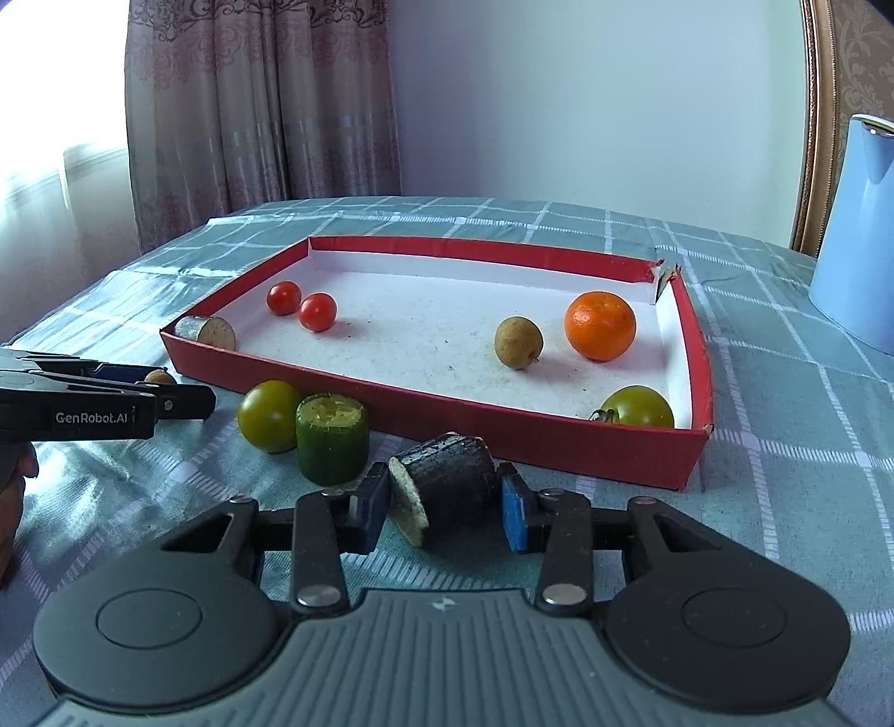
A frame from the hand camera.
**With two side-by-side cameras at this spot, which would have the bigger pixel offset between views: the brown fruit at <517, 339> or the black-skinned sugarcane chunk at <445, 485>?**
the black-skinned sugarcane chunk

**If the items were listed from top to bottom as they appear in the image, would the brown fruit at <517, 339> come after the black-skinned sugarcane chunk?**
no

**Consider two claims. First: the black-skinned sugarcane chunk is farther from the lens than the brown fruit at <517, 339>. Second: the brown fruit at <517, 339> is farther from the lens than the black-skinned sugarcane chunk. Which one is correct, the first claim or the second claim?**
the second claim

